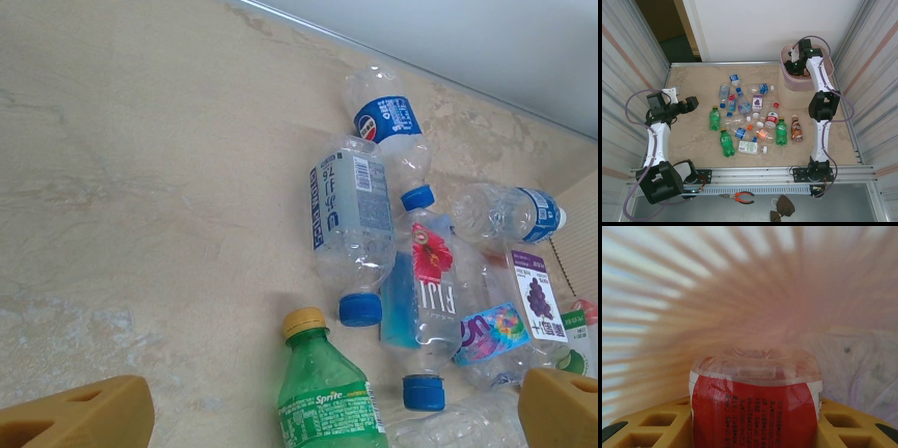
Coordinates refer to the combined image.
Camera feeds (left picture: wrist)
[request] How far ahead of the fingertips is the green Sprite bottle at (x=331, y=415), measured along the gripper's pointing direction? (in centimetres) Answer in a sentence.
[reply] To be level with the green Sprite bottle at (x=331, y=415), the gripper must still advance 10 cm.
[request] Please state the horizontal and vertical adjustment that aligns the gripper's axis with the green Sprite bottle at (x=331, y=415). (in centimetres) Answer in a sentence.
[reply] For a straight-on approach to the green Sprite bottle at (x=331, y=415), shift the end effector 0 cm left and 12 cm down.
